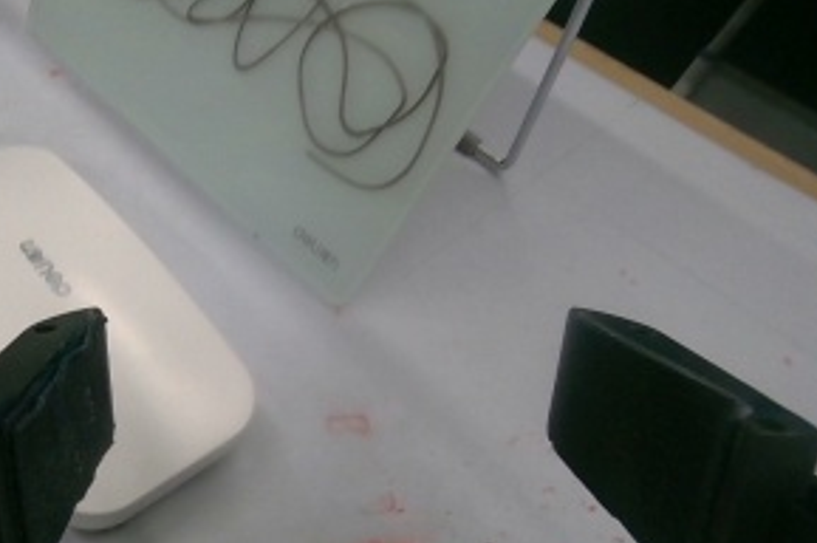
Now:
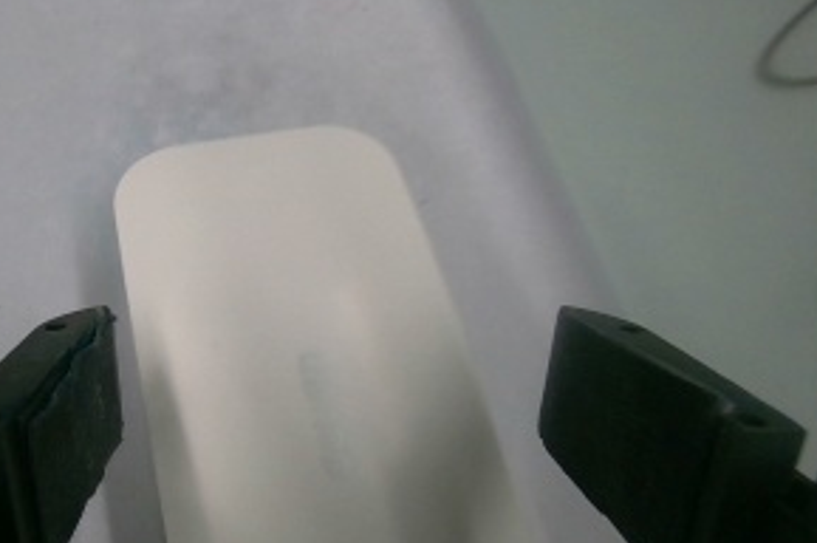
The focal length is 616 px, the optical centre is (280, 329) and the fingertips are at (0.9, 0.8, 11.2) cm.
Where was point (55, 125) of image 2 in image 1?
out of view
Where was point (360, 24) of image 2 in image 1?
[16, 110]
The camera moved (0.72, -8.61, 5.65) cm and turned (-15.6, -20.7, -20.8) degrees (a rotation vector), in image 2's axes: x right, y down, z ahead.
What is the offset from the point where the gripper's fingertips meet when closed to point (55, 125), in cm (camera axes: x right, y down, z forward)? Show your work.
Same point in image 1: out of view, so can't triangulate
Depth ≈ 15.7 cm
Right of the camera = (x - centre x) × depth / focal length = (55 - 280) × 15.7 / 616 = -5.7 cm
Down from the camera = (y - centre y) × depth / focal length = (125 - 329) × 15.7 / 616 = -5.2 cm
Offset = (right, down, depth) - fingertips = (-5.7, -5.2, 15.7) - (0.9, 0.8, 11.2) = (-6.6, -6.0, 4.5) cm
Between the fingers? no
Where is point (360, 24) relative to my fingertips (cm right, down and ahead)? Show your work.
Same point in image 1: (16, 110)
Lens distortion: small
Corrected for the turn = (16, 110) rotated by (15.6, 20.7, 20.8) degrees = (361, -131)
Shift in y = -131 - 24 = -155 px
Pixels from centre = -131 - 329 = -460 px
Depth = (focal length × move down - pixels from centre × move ahead) / shift = (616 × (-8.61) - (-460) × 5.65) / (-155) = (-5303.76 - (-2599)) / (-155) = -2704.76 / (-155) = 17.5 cm
Right of the camera = (x - centre x) × depth / focal length = (360 - 280) × 17.5 / 616 = 2.3 cm
Down from the camera = (y - centre y) × depth / focal length = (24 - 329) × 17.5 / 616 = -8.7 cm
Offset = (right, down, depth) - fingertips = (2.3, -8.7, 17.5) - (0.9, 0.8, 11.2) = (1.4, -9.5, 6.3) cm
Between the fingers? no
